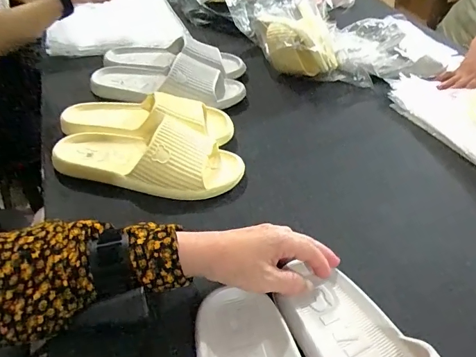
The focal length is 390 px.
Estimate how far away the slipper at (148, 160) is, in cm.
52.0
